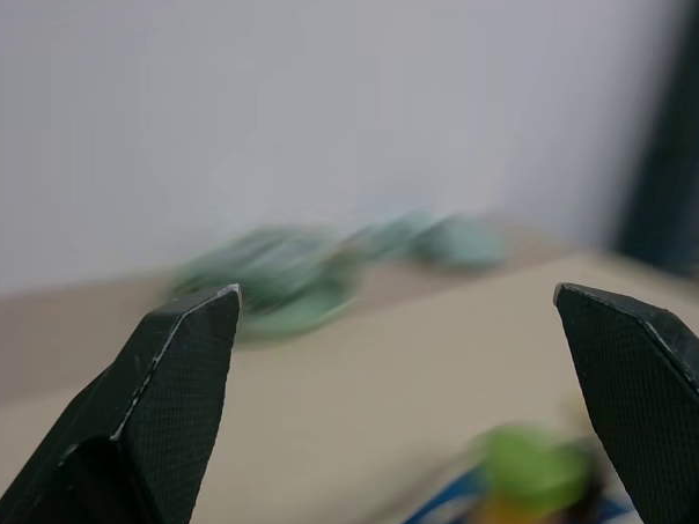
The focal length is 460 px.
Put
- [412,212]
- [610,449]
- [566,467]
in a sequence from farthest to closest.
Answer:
[412,212], [566,467], [610,449]

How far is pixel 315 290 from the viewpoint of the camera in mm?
466

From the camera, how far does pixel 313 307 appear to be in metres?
0.45

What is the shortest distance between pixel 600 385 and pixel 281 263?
0.40 meters

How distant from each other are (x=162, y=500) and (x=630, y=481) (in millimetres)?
73

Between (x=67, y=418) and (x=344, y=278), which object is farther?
(x=344, y=278)

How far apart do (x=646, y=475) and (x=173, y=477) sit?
0.07m

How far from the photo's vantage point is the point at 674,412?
64 millimetres

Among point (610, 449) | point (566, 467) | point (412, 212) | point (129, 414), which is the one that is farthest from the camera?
point (412, 212)

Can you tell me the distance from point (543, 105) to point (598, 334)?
32.88 inches

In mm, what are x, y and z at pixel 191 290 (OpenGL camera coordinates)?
(-157, -29, -454)

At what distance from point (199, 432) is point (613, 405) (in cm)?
7.1

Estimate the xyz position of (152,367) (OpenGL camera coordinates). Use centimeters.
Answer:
(-2.8, -1.5, -6.4)

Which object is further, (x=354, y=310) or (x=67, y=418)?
(x=354, y=310)

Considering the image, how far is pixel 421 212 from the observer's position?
2.405 feet

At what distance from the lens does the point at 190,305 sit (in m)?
0.08

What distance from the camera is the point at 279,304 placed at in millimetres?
446

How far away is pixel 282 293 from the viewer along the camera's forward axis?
43.8cm

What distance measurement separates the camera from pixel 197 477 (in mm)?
76

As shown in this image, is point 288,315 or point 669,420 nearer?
point 669,420

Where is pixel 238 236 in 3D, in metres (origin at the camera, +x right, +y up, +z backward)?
(-0.136, 0.031, -0.562)

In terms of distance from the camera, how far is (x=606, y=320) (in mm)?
79

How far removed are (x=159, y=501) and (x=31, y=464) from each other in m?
0.02
